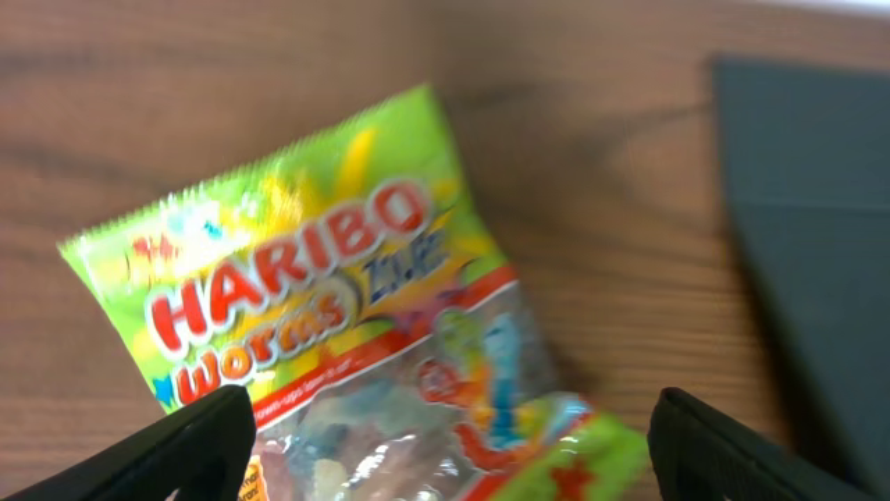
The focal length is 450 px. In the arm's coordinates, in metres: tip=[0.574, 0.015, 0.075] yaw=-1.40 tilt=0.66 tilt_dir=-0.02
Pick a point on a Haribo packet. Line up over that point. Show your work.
Haribo packet: pixel (308, 283)
Going straight down, the gripper lands at: (418, 383)
Gap right in the image ≈ -0.040 m
Gap up in the image ≈ 0.034 m
Image right, in the arm's axes = (cos(yaw), sin(yaw)) = (cos(-1.40), sin(-1.40)) = (0.170, -0.985)
Image up, in the arm's axes = (-sin(yaw), cos(yaw)) = (0.985, 0.170)
Move = gap right × image right + gap up × image up = -0.040 × (0.170, -0.985) + 0.034 × (0.985, 0.170) = (0.027, 0.045) m
New position = tip + move = (0.574, 0.015) + (0.027, 0.045) = (0.601, 0.060) m
Length of the move = √(0.027² + 0.045²) = 0.052 m
Already lined up (within 0.02 m)? 0.052 ≥ 0.02, so no
